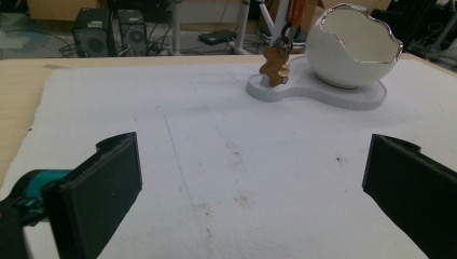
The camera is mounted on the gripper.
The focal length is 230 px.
**Looking at the picture, what's the actual width of the bowl?**
12.5 centimetres

**Can you tell how far the bowl is from the camera?**
40.5 centimetres

